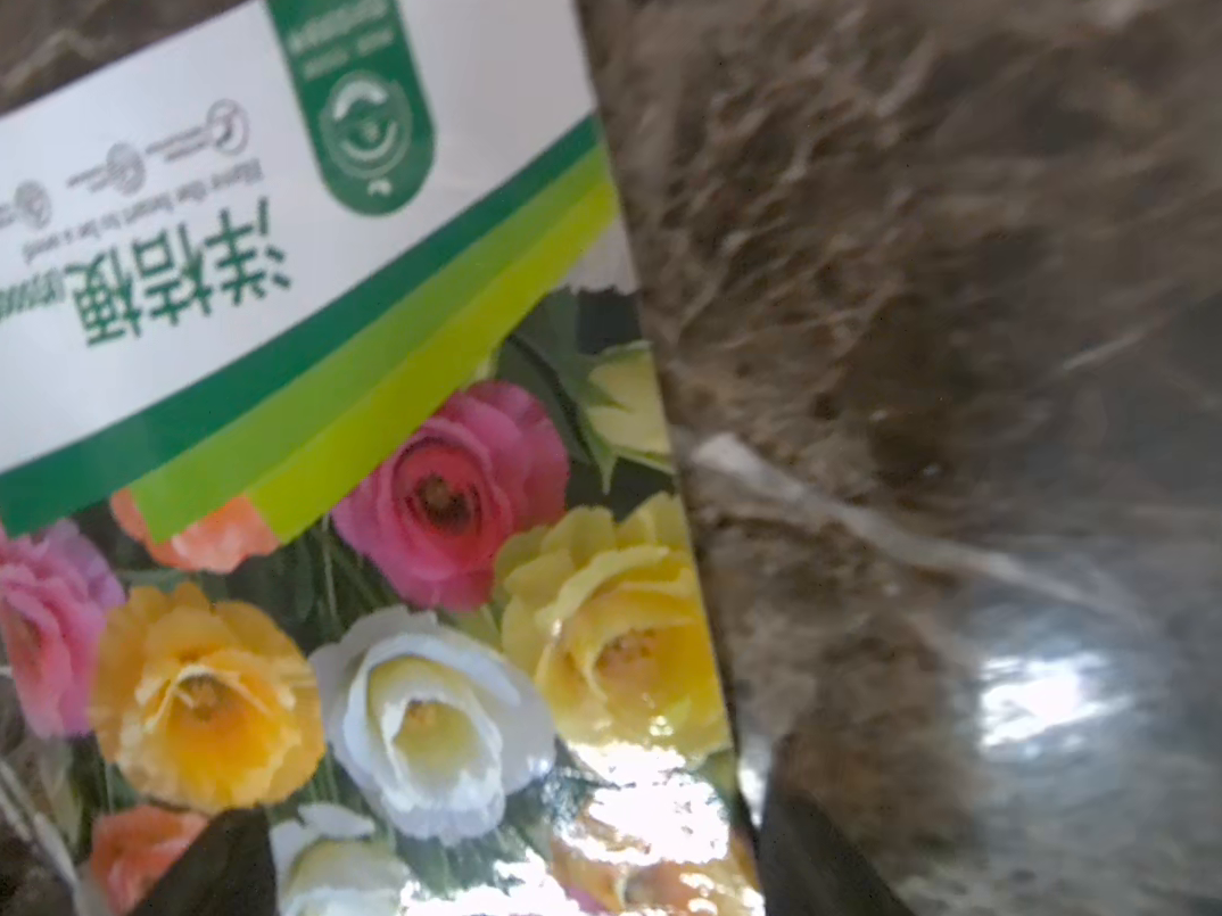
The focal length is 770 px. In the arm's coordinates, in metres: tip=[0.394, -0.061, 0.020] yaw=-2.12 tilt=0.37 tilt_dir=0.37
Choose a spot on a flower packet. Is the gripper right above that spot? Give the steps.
Flower packet: at (247, 304)
Spot straight below the gripper: (536, 792)
Gap right in the image ≈ -0.039 m
Gap up in the image ≈ 0.060 m
Image right, in the arm's axes = (cos(yaw), sin(yaw)) = (cos(-2.12), sin(-2.12)) = (-0.522, -0.853)
Image up, in the arm's axes = (-sin(yaw), cos(yaw)) = (0.853, -0.522)
Move = gap right × image right + gap up × image up = -0.039 × (-0.522, -0.853) + 0.060 × (0.853, -0.522) = (0.072, 0.002) m
New position = tip + move = (0.394, -0.061) + (0.072, 0.002) = (0.466, -0.059) m
Length of the move = √(0.072² + 0.002²) = 0.072 m
Lined up (within 0.02 m)? 0.072 ≥ 0.02, so no
